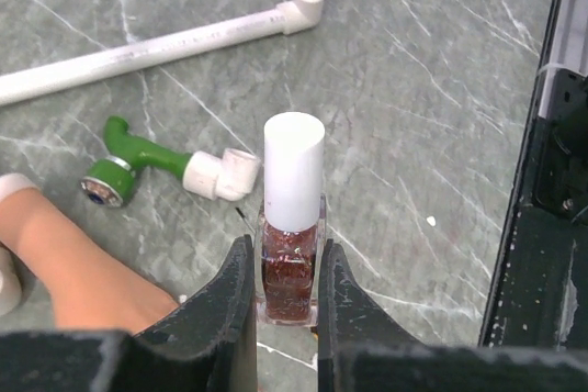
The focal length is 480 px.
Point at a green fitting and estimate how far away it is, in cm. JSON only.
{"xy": [135, 154], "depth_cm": 42.2}
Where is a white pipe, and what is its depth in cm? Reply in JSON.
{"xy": [12, 88], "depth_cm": 42.9}
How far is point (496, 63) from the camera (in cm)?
57.5
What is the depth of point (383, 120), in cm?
51.2
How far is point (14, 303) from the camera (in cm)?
36.2
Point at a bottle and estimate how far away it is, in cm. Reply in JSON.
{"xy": [290, 236], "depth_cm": 13.1}
